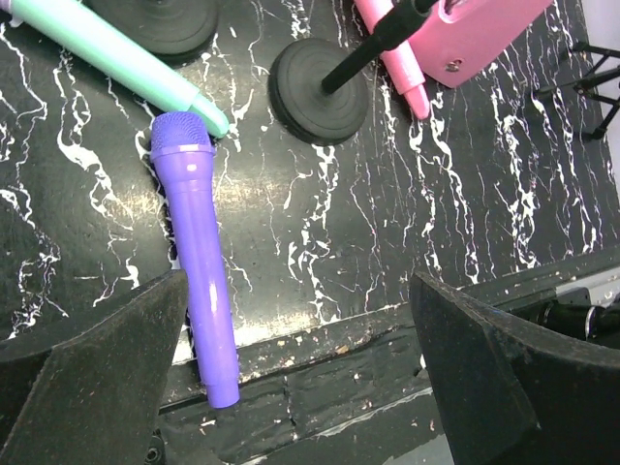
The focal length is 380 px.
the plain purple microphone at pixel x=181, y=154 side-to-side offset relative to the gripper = 8.9 centimetres left
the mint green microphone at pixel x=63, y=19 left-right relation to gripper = left
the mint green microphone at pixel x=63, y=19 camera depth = 26.6 centimetres
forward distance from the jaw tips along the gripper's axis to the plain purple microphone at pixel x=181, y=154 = 14.5 centimetres
